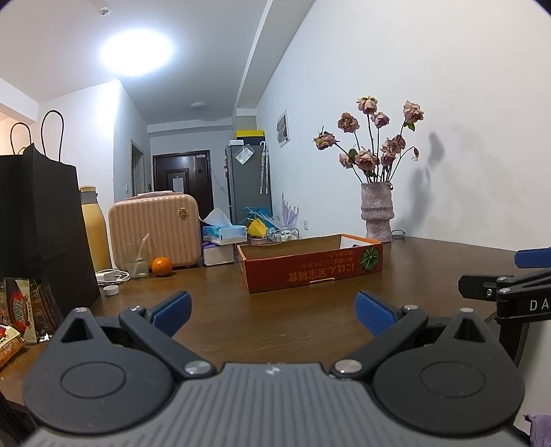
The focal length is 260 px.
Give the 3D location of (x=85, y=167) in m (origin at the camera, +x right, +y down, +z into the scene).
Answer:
(-2.203, -0.726, 2.354)

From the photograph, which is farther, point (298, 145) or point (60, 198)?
point (298, 145)

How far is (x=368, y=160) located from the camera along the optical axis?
767mm

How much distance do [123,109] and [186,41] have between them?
4.457 ft

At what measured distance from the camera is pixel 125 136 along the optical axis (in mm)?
2938

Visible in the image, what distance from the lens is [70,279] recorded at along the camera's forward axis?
0.369 metres

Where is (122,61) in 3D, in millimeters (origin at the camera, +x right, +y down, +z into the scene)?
(-1688, -1877, 2032)

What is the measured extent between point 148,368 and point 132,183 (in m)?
3.948

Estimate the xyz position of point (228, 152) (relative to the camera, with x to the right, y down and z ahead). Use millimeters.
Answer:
(-613, -1032, 3301)

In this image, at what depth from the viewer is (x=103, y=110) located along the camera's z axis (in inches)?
93.08

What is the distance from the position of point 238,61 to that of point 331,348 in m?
3.215

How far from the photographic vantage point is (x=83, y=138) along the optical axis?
2313mm

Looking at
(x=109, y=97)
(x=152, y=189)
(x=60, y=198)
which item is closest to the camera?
(x=60, y=198)

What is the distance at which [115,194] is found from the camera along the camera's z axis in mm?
2578

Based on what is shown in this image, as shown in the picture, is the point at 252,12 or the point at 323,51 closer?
the point at 323,51

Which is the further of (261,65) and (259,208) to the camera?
(259,208)

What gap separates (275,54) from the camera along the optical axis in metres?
2.301

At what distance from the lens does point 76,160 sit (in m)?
2.307

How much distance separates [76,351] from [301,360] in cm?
25.4

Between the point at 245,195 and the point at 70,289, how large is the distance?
3.064 metres

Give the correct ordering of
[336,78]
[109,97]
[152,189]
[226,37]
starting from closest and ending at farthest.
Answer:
[336,78] < [226,37] < [109,97] < [152,189]

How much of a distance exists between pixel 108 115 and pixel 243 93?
188.3cm

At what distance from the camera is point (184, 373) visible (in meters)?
0.056
